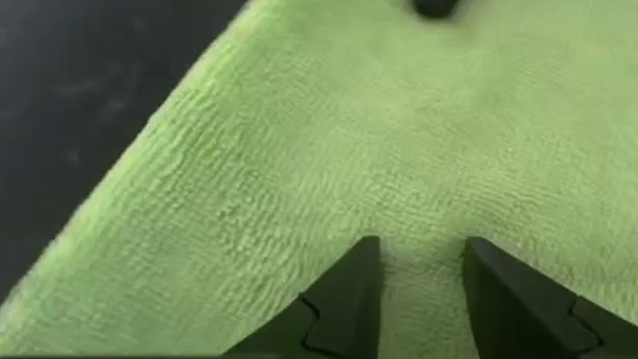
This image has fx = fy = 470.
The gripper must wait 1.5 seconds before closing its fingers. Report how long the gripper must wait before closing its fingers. The gripper must wait 1.5 seconds.
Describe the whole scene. A light green, textured cloth fills most of the view, with a dark surface visible at the upper left. Two dark gripper fingers reach in from the bottom edge, and a small blurry black object shows at the top.
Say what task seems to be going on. The gripper seems to be handling or getting ready to grasp a green cloth.
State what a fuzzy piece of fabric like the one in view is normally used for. Wiping or drying surfaces
